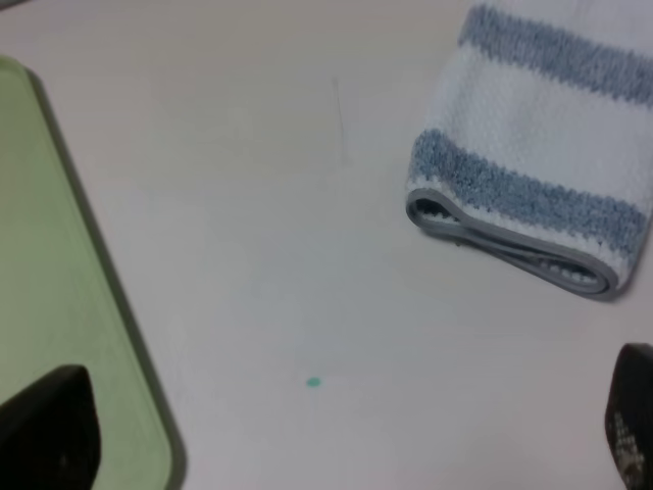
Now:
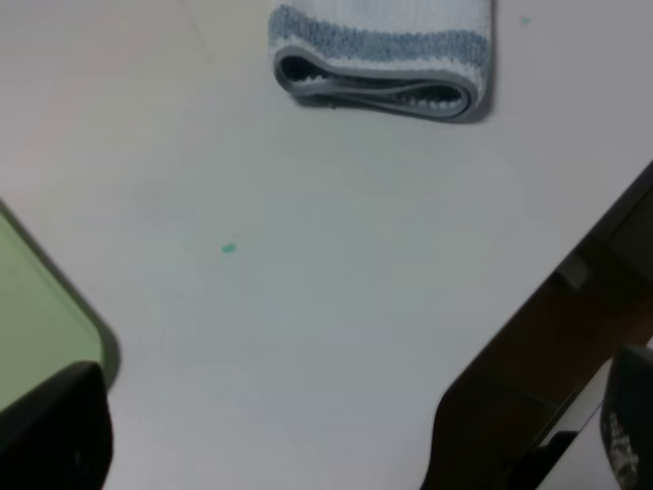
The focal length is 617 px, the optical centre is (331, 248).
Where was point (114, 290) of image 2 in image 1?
[198, 399]
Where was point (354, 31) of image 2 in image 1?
[503, 170]
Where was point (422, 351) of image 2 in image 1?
out of view
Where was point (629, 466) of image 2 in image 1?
on the gripper
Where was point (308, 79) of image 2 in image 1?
[439, 215]
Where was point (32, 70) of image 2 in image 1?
[175, 132]
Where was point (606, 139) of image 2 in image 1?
out of view
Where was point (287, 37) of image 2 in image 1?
[429, 177]
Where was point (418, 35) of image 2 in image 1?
[572, 192]
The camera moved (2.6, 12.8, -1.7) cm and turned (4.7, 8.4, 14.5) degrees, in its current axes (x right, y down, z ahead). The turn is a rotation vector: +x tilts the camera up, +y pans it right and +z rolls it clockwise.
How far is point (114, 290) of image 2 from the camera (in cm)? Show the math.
In image 1: (198, 399)
Lens distortion: small
Without the rotation = (198, 399) rotated by (-4.7, -8.4, -14.5) degrees = (148, 503)
Disparity in y = 503 - 290 = 213 px
Pixels from centre = 503 - 248 = 255 px
Depth = (focal length · move down - pixels from centre · move ahead) / disparity = (617 · 12.8 - 255 · (-1.7)) / 213 = (7897.6 - (-433.5)) / 213 = 8331.1 / 213 = 39.1 cm
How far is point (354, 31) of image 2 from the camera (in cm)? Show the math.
In image 1: (503, 170)
Lens distortion: small
Without the rotation = (503, 170) rotated by (-4.7, -8.4, -14.5) degrees = (391, 194)
Disparity in y = 194 - 31 = 163 px
Pixels from centre = 194 - 248 = -54 px
Depth = (focal length · move down - pixels from centre · move ahead) / disparity = (617 · 12.8 - (-54) · (-1.7)) / 163 = (7897.6 - 91.8) / 163 = 7805.8 / 163 = 47.9 cm
